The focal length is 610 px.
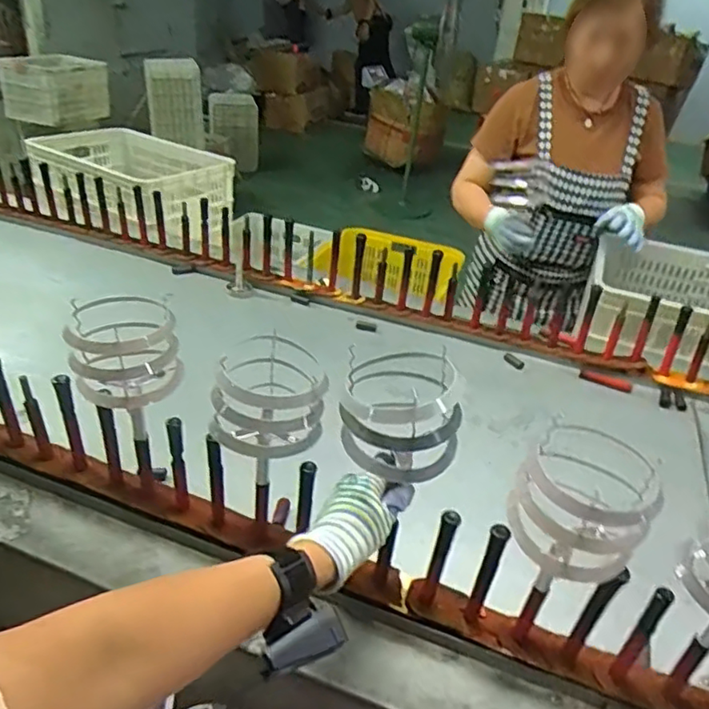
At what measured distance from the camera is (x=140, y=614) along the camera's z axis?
1.263ft

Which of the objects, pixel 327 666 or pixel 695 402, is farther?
pixel 695 402

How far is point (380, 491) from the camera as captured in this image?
596 mm

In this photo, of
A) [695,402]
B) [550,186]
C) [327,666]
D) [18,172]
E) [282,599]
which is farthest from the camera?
[18,172]

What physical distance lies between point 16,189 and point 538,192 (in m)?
1.47

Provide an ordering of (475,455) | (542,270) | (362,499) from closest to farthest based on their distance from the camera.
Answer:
(362,499) → (475,455) → (542,270)

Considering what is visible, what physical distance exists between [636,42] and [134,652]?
58.96 inches

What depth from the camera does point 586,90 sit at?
142.5 cm

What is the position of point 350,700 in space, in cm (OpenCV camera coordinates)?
(-0.5, 35.7, 63.1)

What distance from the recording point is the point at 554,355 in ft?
3.97

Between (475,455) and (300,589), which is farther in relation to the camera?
(475,455)

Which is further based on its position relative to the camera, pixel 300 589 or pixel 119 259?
pixel 119 259

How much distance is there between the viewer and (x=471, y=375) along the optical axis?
115.1cm

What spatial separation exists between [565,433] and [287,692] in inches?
15.60

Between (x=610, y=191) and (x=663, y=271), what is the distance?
25.6 centimetres

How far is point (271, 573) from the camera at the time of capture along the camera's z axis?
19.00 inches

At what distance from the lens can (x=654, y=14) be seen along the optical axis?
1314 millimetres

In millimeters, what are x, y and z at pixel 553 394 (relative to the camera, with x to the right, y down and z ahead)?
(362, 74, 1113)

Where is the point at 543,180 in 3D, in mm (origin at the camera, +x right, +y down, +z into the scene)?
(440, -405, 1422)

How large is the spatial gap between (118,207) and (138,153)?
0.44 m

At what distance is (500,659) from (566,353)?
2.304 ft

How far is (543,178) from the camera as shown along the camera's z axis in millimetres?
1418

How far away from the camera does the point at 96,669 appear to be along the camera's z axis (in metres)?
0.35
